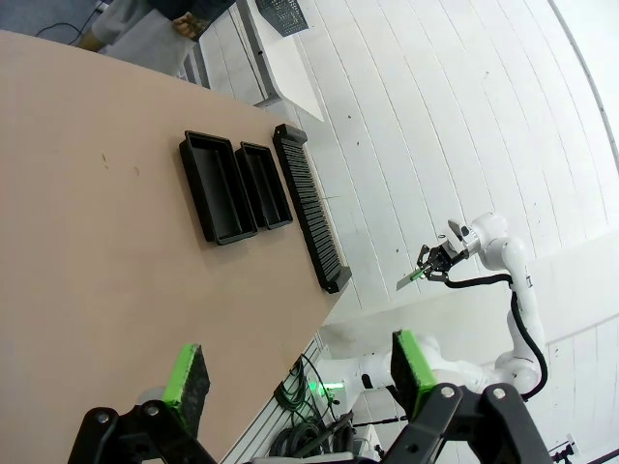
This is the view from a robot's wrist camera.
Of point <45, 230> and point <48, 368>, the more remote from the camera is point <45, 230>.
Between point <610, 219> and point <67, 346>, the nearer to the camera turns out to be point <67, 346>.
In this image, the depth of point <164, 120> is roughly 507 millimetres.
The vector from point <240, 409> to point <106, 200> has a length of 350 millimetres.
